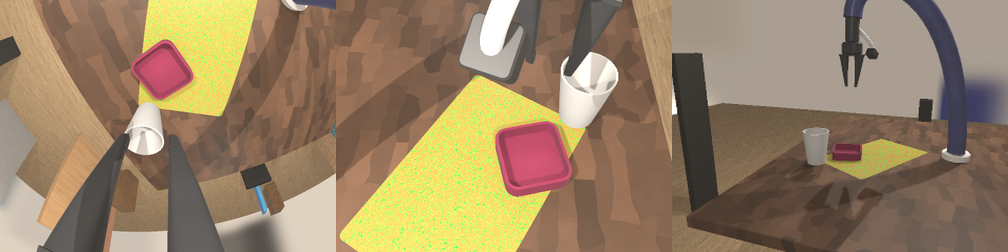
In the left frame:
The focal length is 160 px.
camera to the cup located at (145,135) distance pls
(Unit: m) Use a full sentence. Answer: The range from the camera to the cup located at (145,135) is 0.373 metres.
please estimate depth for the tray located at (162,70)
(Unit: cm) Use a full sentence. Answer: Measured from the camera, the tray located at (162,70) is 32.2 centimetres away.
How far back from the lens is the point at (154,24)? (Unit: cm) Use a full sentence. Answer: In this image, the depth of the point at (154,24) is roughly 26.3 centimetres.
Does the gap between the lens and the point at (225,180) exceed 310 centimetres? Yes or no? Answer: no
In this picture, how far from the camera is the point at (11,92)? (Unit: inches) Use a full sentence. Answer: The point at (11,92) appears at a camera distance of 47.9 inches.
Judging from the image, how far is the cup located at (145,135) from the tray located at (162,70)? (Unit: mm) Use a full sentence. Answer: The distance of the cup located at (145,135) from the tray located at (162,70) is about 155 millimetres.
